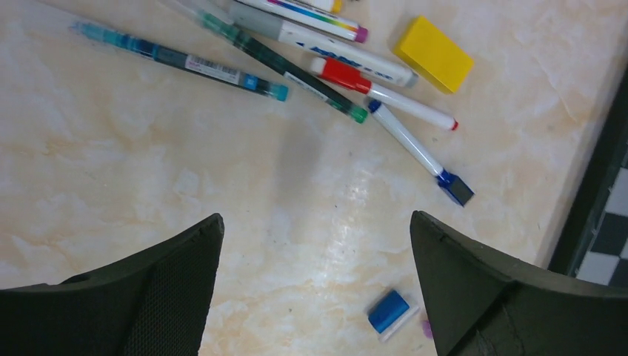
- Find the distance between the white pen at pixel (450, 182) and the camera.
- about 0.229 m
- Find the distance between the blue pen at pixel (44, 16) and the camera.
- about 0.169 m
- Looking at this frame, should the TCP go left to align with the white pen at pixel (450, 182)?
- no
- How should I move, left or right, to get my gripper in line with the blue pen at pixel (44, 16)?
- left
